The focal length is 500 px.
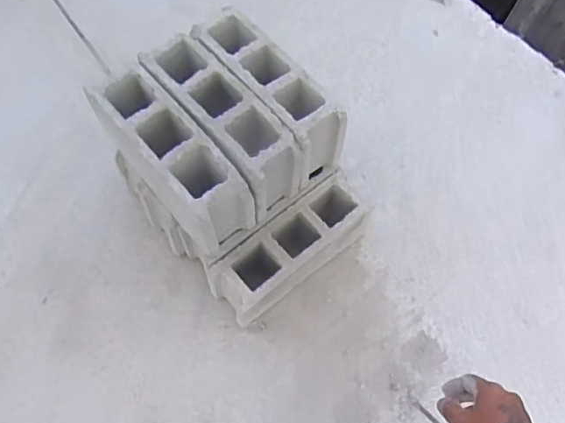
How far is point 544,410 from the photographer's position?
1147 millimetres

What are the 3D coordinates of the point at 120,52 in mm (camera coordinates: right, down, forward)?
(-459, -450, 1442)

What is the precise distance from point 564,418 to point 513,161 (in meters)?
0.670

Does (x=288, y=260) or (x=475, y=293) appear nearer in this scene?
(x=288, y=260)

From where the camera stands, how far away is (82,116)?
138.1cm

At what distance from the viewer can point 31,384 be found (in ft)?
3.656

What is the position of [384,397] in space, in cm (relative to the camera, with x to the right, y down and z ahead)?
(23.2, 42.0, 113.6)

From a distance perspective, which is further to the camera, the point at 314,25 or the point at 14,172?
the point at 314,25

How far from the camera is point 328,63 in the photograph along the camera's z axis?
1.491 metres

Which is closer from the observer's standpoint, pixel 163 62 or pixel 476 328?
pixel 163 62

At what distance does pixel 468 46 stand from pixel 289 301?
980 millimetres

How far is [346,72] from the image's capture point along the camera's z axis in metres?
1.484

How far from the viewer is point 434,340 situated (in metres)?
1.198

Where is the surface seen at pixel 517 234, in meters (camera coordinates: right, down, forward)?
(0.618, 0.060, 1.313)

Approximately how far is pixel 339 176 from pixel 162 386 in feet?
2.007

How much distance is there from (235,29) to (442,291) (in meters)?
0.788

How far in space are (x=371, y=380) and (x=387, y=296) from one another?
20.3 centimetres

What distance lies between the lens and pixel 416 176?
1365mm

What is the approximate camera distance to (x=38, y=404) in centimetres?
109.7

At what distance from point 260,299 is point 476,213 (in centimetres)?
66.2

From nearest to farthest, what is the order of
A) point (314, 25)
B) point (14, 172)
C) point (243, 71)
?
point (243, 71), point (14, 172), point (314, 25)

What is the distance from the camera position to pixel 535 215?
1.344 metres

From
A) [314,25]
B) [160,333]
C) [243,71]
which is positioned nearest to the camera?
[243,71]
